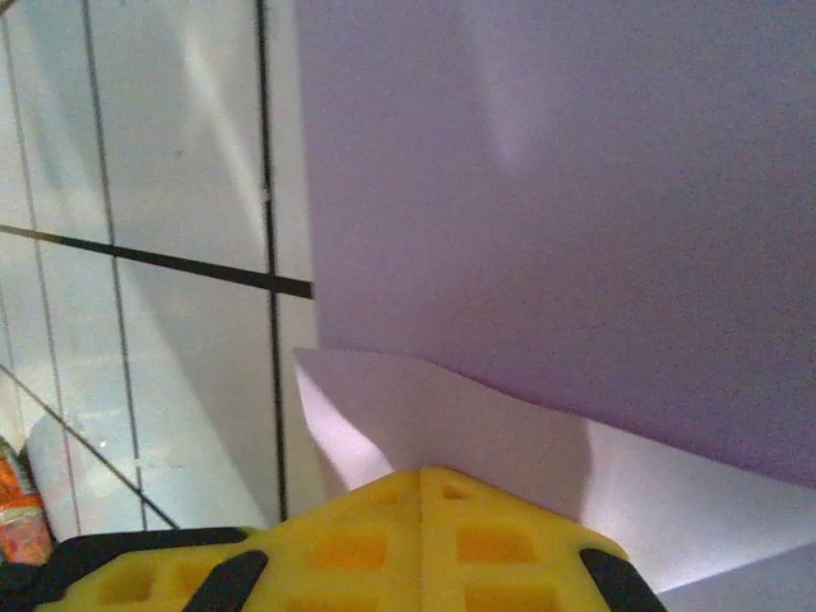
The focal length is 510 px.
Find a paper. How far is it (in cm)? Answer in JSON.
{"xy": [692, 517], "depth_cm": 6.6}
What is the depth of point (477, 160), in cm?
7.8
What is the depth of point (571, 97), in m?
0.07
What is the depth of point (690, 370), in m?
0.06
